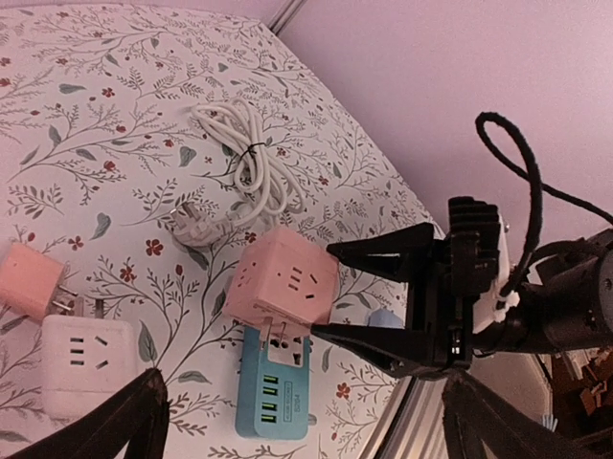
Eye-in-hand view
Suppose the white cube adapter moved straight down the image without any sideways drift. Would it end up in the left half of the frame?
Yes
Would the white cube adapter sit on the right once the photo is rotated through 180 degrees?
Yes
